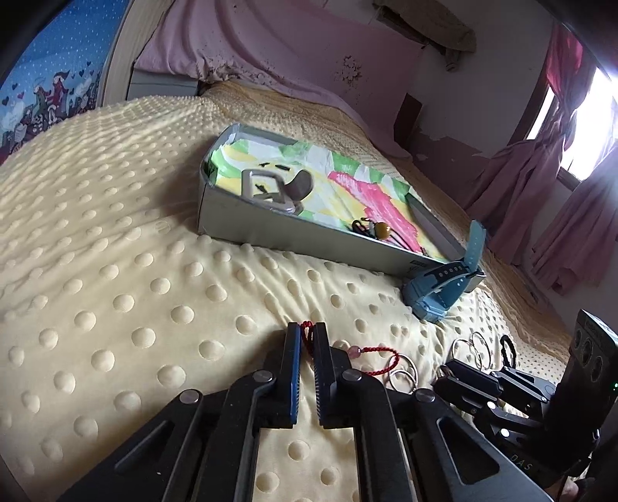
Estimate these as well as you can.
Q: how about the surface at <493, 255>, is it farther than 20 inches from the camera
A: Yes
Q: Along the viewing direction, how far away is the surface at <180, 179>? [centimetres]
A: ~17.9 centimetres
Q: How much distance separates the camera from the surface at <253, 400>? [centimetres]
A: ~6.4 centimetres
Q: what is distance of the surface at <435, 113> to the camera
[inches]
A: ~51.5 inches
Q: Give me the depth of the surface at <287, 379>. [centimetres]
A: ~7.7 centimetres
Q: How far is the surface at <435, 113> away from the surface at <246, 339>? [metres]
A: ~1.972 metres
